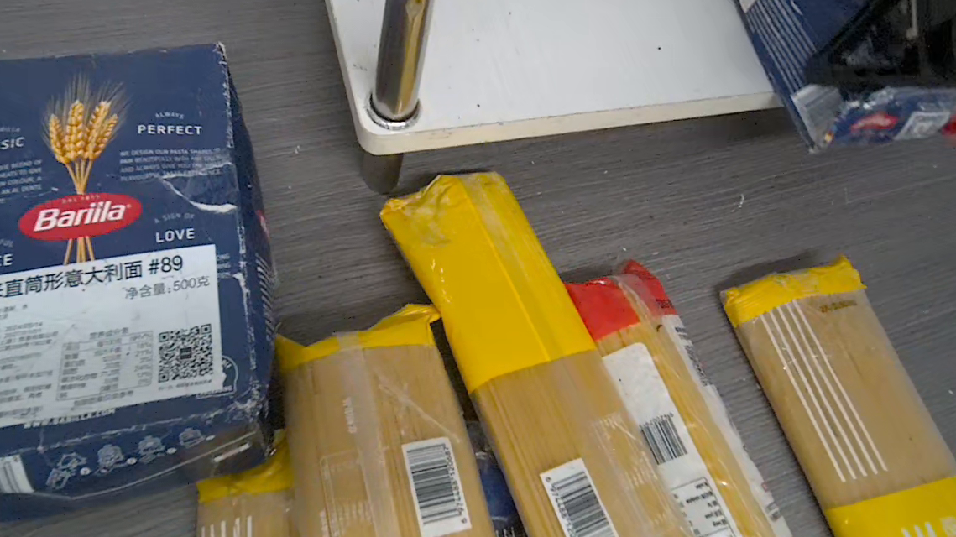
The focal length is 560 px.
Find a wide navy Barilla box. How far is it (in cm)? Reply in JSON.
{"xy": [78, 373], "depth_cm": 22.5}
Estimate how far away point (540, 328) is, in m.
0.299
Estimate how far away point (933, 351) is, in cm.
37.4
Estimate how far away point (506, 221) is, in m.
0.334
